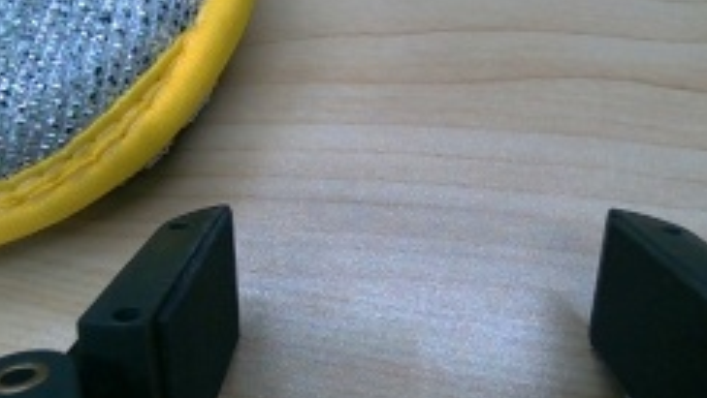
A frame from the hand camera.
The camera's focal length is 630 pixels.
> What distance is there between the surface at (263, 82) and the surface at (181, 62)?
3.1 cm.
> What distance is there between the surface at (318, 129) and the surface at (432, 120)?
2.3 cm.
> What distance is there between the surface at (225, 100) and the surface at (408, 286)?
5.6 cm.
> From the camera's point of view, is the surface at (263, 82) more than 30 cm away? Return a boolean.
False
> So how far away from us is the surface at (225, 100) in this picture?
13.6 cm.
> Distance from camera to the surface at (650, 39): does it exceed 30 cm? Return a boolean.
False
